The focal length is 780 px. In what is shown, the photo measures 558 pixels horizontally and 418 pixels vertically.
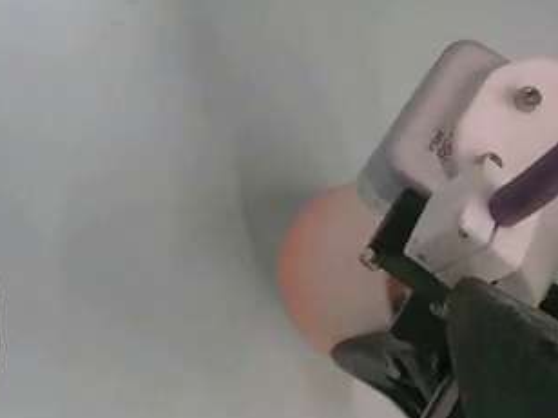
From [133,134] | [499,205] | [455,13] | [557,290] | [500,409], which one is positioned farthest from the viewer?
[455,13]

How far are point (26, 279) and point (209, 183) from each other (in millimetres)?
99

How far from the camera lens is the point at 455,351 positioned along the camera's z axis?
5.87 inches

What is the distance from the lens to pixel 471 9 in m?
0.483

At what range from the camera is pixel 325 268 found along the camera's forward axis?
1.094 ft

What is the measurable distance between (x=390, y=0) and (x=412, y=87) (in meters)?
0.053

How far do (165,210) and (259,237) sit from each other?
0.049 m

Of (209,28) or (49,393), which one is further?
(209,28)

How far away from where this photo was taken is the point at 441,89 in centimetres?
17.7

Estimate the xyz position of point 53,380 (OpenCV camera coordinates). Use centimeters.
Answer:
(-9.6, 7.3, 32.5)

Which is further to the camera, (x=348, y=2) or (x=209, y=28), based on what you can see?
(x=348, y=2)

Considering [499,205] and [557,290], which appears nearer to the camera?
[499,205]

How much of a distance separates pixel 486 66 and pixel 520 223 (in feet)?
0.135

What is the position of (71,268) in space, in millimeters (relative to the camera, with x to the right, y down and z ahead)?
(-92, 26, 339)

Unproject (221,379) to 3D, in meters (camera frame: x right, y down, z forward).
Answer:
(-0.027, 0.078, 0.359)

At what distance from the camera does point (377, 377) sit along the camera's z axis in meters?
0.291

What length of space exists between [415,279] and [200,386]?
0.669ft

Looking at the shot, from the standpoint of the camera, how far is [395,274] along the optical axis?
0.175m

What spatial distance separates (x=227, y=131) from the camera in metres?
0.389

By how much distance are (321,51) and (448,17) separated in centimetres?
9.6

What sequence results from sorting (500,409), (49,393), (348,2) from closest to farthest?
(500,409), (49,393), (348,2)

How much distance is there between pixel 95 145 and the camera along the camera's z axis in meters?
0.356

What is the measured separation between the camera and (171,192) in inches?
14.49
